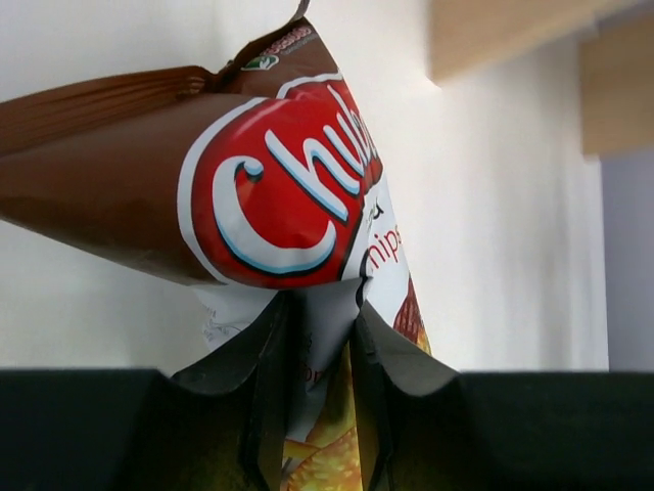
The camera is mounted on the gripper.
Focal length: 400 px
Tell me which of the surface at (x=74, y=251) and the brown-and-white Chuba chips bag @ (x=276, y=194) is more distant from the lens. the surface at (x=74, y=251)
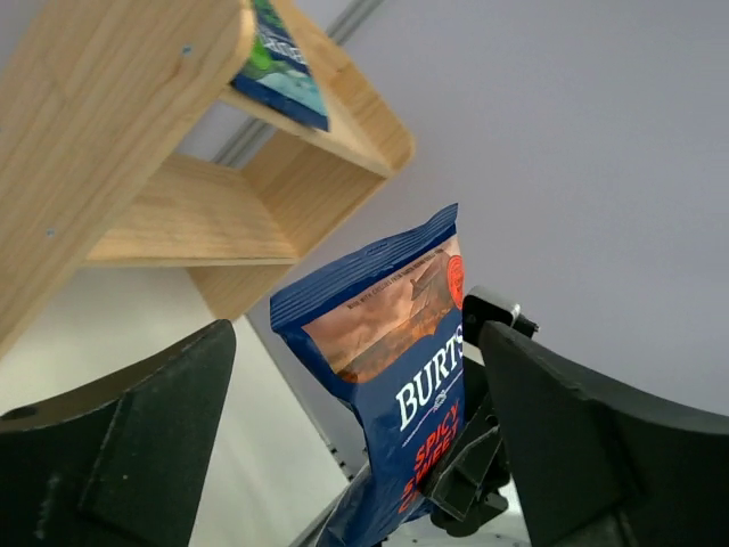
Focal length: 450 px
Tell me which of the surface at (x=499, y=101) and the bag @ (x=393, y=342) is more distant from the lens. the surface at (x=499, y=101)
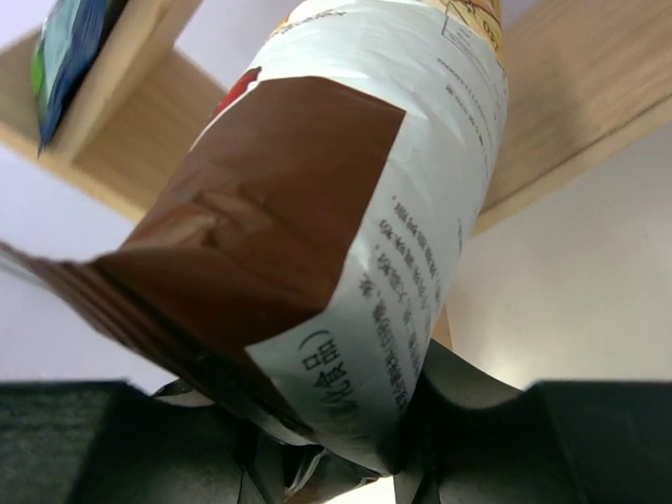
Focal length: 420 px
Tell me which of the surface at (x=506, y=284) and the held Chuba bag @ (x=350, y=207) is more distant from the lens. the surface at (x=506, y=284)
